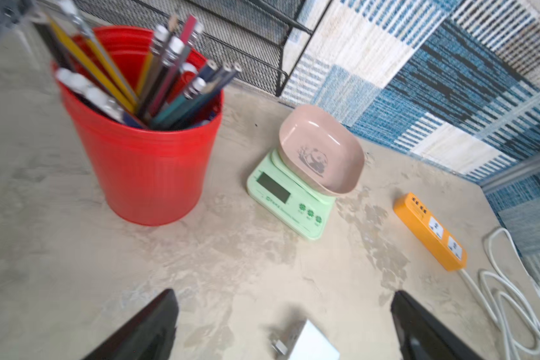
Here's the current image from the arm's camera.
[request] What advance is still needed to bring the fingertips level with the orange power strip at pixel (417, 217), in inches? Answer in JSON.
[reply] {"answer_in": 11}
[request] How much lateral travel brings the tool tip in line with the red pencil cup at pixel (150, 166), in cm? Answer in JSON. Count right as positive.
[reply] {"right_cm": -10}
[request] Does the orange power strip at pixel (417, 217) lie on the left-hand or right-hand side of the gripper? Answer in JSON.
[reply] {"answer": "right"}
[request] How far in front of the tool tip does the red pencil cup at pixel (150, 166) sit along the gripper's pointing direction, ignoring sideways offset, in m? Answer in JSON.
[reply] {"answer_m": 0.08}
